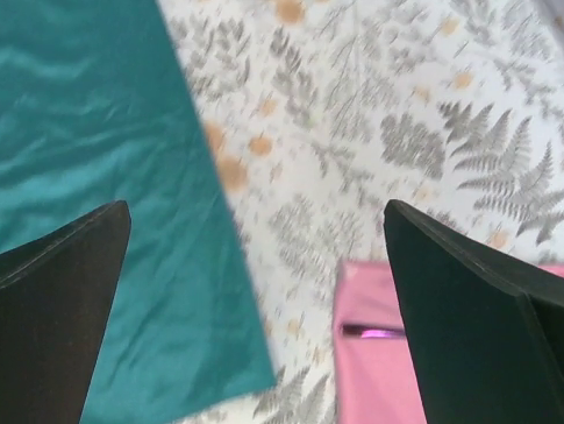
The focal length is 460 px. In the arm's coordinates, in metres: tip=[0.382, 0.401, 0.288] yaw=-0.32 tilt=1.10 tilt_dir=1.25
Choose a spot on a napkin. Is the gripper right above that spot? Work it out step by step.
Napkin: at (66, 103)
Spot straight below the gripper: (262, 242)
Offset right in the picture ~ -0.190 m
Offset up in the picture ~ 0.133 m
Picture right, in the arm's axes = (cos(yaw), sin(yaw)) = (cos(-0.32), sin(-0.32)) = (0.949, -0.315)
Picture up, in the arm's axes = (-sin(yaw), cos(yaw)) = (0.315, 0.949)
Move = offset right * picture right + offset up * picture up = -0.190 * (0.949, -0.315) + 0.133 * (0.315, 0.949) = (-0.138, 0.186) m
Goal = tip + move = (0.382, 0.401) + (-0.138, 0.186) = (0.244, 0.587) m
Length of the move = sqrt((-0.138)**2 + 0.186**2) = 0.232 m
Lined up (within 0.02 m)? 0.232 >= 0.02, so no
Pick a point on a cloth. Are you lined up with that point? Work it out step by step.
Cloth: at (377, 380)
Spot straight below the gripper: (262, 242)
Offset right in the picture ~ 0.097 m
Offset up in the picture ~ -0.115 m
Picture right, in the arm's axes = (cos(yaw), sin(yaw)) = (cos(-0.32), sin(-0.32)) = (0.949, -0.315)
Picture up, in the arm's axes = (-sin(yaw), cos(yaw)) = (0.315, 0.949)
Move = offset right * picture right + offset up * picture up = 0.097 * (0.949, -0.315) + (-0.115) * (0.315, 0.949) = (0.056, -0.140) m
Goal = tip + move = (0.382, 0.401) + (0.056, -0.140) = (0.438, 0.261) m
Length of the move = sqrt(0.056**2 + (-0.140)**2) = 0.151 m
Lined up (within 0.02 m)? 0.151 >= 0.02, so no
